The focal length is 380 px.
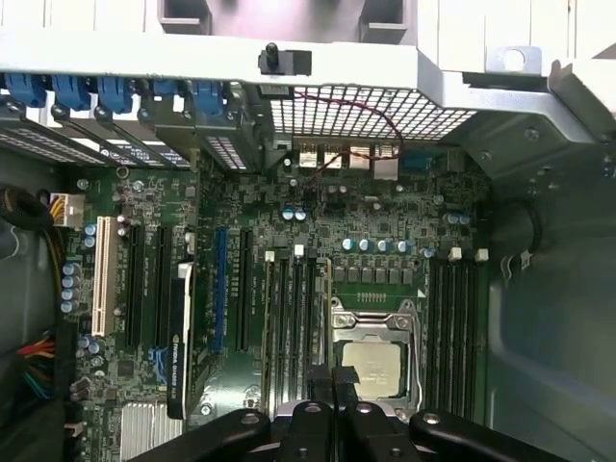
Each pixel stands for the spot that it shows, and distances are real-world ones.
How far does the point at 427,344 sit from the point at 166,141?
230 millimetres

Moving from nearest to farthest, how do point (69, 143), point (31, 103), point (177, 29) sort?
point (31, 103), point (69, 143), point (177, 29)

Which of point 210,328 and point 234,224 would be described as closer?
point 210,328

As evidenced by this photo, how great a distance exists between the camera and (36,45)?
0.137 m

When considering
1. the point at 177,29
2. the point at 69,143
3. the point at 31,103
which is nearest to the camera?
the point at 31,103

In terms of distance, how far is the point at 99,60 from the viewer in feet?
0.451

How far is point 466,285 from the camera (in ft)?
0.956

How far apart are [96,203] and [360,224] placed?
0.200 m

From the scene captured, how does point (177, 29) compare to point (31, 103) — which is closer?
point (31, 103)

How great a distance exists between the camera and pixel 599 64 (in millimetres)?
149

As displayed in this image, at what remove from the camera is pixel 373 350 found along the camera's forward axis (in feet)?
0.924

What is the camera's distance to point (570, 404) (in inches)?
8.01

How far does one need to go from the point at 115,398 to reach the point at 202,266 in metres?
0.138

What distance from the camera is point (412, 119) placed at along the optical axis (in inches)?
8.66

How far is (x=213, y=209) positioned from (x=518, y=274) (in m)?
0.212

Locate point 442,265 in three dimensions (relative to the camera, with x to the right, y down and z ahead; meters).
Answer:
(0.104, 0.022, 0.290)

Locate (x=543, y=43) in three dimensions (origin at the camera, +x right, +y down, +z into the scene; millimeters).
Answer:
(202, -164, 321)

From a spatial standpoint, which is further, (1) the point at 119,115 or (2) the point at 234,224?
(2) the point at 234,224

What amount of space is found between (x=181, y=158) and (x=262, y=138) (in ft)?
0.184

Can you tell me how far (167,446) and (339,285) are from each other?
208mm

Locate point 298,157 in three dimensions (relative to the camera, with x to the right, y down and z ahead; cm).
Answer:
(-0.6, -6.0, 28.9)

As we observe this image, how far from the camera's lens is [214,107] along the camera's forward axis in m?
0.171

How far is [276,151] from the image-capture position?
0.958 ft
